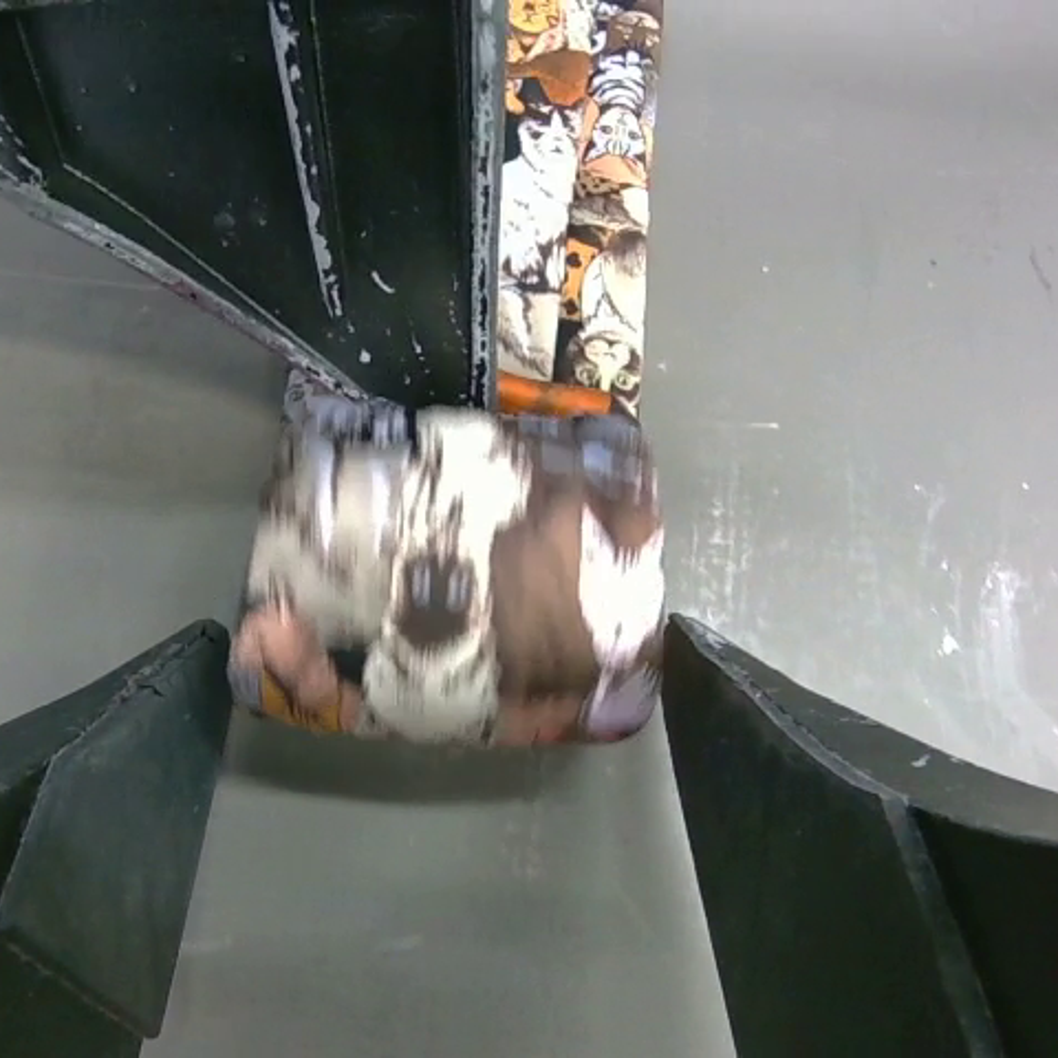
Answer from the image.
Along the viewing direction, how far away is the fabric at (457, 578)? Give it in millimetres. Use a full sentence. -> Looking through the camera, the fabric at (457, 578) is about 117 mm away.
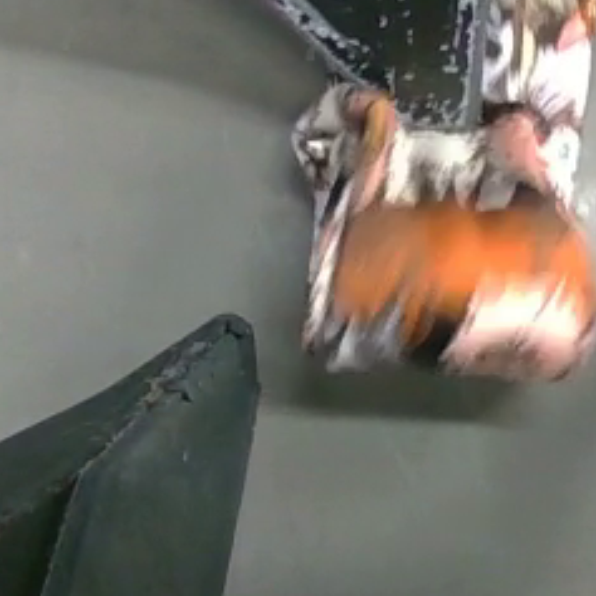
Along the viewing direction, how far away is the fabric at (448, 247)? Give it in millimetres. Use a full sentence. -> Looking through the camera, the fabric at (448, 247) is about 135 mm away.
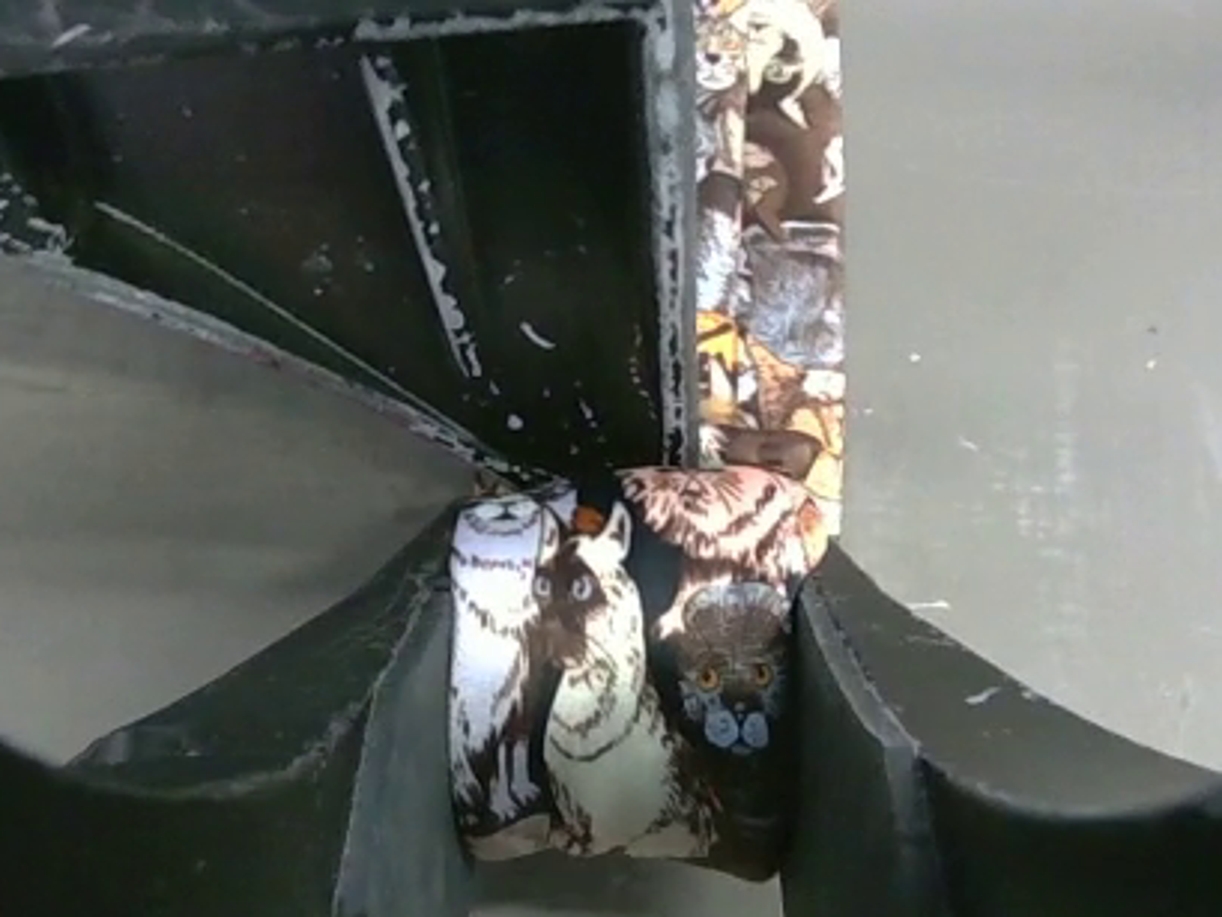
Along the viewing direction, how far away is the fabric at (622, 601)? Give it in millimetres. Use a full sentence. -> Looking through the camera, the fabric at (622, 601) is about 113 mm away.
